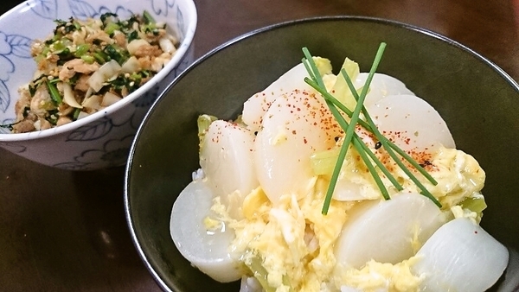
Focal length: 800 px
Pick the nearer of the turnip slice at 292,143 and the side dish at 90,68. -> The turnip slice.
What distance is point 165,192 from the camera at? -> 12in.
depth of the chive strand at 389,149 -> 10in.
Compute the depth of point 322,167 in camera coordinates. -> 10in.
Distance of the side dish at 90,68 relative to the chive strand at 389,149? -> 5in.
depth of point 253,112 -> 12in.
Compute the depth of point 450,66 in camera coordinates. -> 12in.
